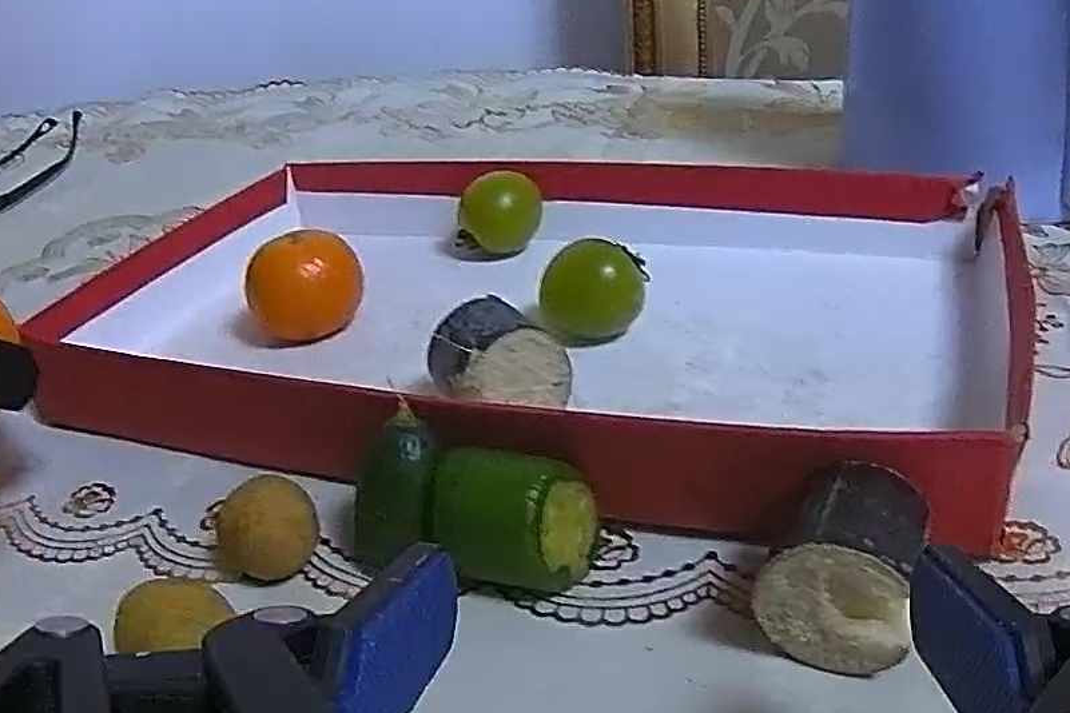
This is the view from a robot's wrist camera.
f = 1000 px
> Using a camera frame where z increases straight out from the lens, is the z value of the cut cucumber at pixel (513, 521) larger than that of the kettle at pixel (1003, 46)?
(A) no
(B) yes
(A)
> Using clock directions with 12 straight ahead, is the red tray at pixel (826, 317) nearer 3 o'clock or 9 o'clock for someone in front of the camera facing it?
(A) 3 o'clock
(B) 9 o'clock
(B)
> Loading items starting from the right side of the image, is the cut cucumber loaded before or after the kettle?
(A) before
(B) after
(B)
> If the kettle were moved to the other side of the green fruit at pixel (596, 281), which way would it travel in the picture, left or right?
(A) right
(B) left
(B)
